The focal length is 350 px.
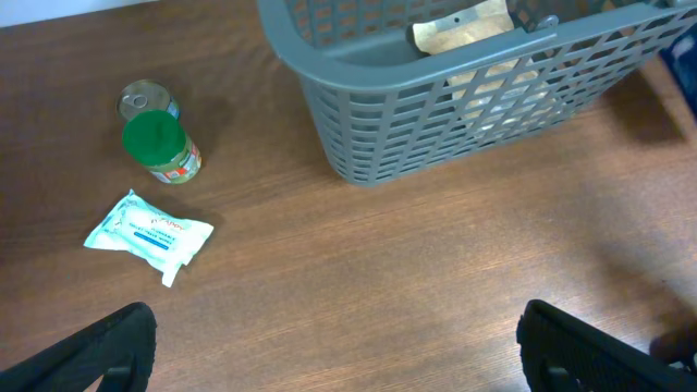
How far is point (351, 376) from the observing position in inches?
15.65

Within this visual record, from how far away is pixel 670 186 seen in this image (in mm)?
490

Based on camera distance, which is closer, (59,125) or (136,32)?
(59,125)

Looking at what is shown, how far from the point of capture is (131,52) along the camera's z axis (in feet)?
1.874

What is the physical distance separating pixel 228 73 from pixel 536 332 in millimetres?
572

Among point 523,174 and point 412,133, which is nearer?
point 412,133

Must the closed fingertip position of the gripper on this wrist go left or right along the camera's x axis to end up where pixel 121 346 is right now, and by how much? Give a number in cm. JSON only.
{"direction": "left", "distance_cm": 5.1}

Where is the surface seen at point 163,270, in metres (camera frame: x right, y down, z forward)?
(-0.218, 0.087, 0.411)

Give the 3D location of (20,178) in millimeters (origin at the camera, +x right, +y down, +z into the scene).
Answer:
(-456, -25, 484)

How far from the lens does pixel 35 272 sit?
0.436 m

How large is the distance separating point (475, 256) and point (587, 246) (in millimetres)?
150

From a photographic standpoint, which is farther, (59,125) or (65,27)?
(65,27)

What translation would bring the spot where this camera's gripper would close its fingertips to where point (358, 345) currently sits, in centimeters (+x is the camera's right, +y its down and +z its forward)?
(1.2, 14.0, 31.5)

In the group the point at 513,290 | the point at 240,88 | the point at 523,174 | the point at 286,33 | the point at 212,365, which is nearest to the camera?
the point at 286,33

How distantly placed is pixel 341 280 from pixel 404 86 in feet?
0.931

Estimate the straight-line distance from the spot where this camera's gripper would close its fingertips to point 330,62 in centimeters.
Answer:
16.8

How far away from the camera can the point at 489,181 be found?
0.490m

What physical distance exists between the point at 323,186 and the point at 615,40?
0.341m

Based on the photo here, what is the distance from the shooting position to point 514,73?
280 mm

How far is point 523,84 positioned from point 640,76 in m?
0.415

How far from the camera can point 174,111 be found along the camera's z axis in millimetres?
507

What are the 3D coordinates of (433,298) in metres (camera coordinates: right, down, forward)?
(0.103, 0.125, 0.430)

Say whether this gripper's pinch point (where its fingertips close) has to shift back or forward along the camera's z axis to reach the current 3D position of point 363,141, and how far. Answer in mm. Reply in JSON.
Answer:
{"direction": "forward", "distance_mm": 249}

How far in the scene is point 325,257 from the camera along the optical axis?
448 mm

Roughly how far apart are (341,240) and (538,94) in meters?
0.277

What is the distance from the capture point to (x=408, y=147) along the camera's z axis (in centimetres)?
37.6

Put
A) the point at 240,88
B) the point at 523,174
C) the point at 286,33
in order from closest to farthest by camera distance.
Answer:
the point at 286,33, the point at 523,174, the point at 240,88
